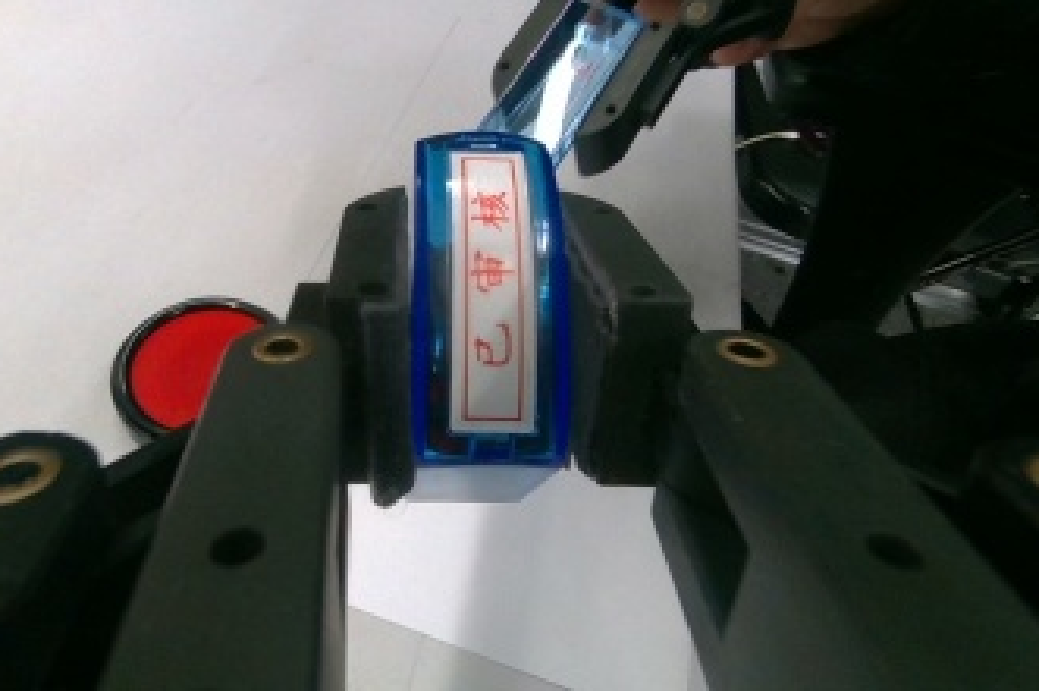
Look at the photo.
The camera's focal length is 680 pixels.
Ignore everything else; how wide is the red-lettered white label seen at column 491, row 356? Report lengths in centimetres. 1.1 cm.
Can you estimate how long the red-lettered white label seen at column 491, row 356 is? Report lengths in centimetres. 4.3 cm.
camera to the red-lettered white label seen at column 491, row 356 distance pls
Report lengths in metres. 0.099 m.
